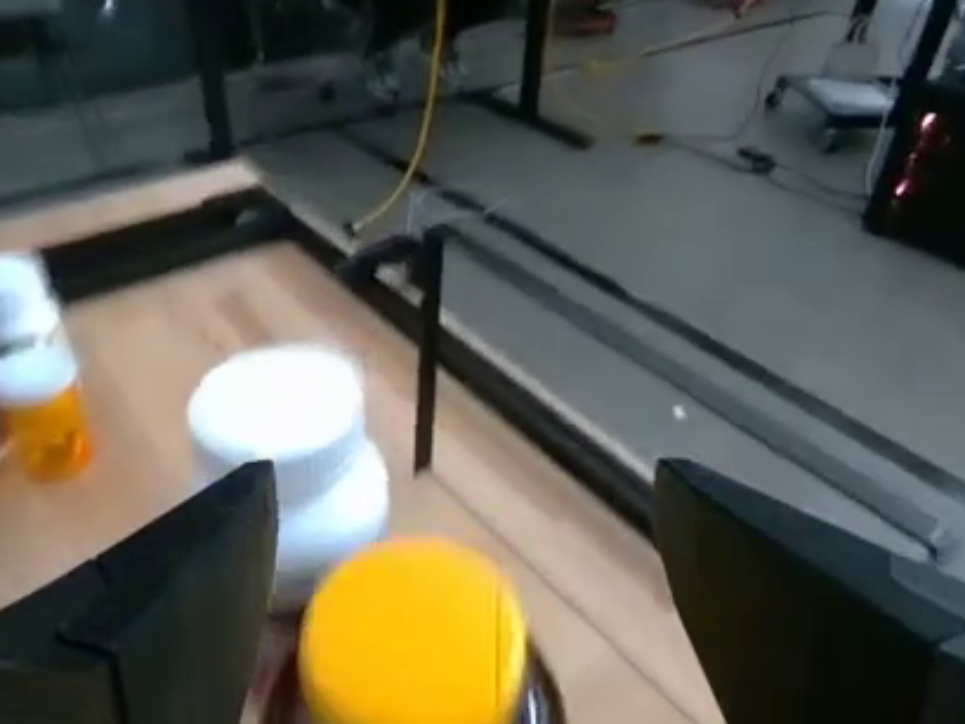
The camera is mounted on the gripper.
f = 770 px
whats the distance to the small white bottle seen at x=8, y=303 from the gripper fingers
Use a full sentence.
From the fingertips, the distance to the small white bottle seen at x=8, y=303 comes to 39.3 centimeters.
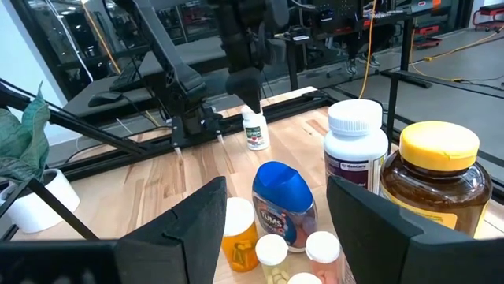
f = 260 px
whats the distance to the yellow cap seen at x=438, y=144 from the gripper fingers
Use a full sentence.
From the fingertips, the distance to the yellow cap seen at x=438, y=144 comes to 12.5 centimeters.
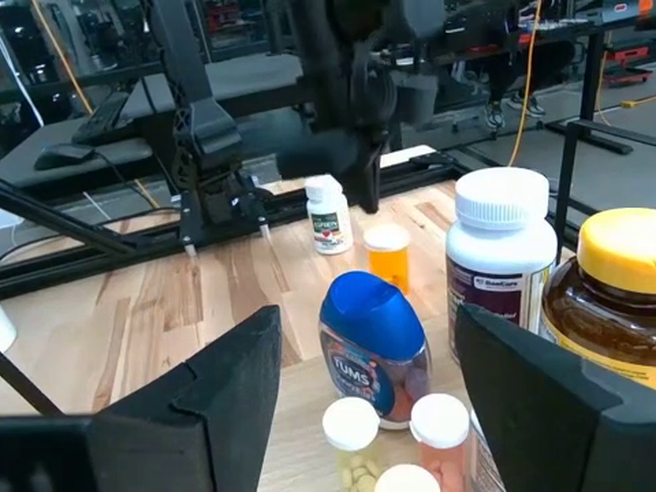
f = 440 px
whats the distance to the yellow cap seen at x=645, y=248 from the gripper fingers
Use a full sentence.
From the fingertips, the distance to the yellow cap seen at x=645, y=248 comes to 12.5 centimeters.
